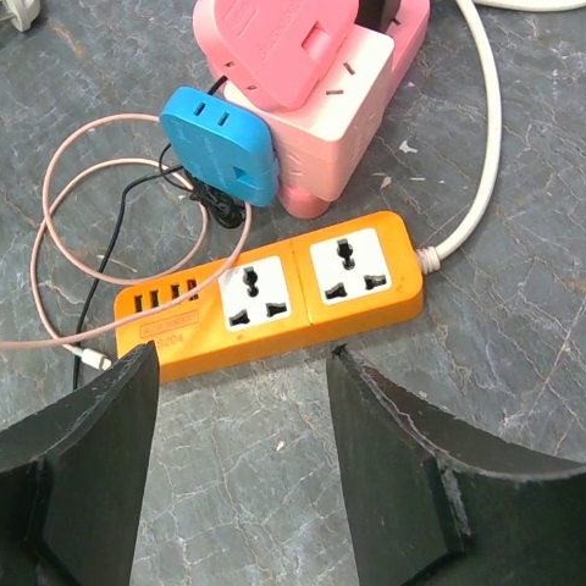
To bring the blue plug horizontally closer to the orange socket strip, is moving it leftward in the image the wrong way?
Yes.
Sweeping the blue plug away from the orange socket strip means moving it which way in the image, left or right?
Left.
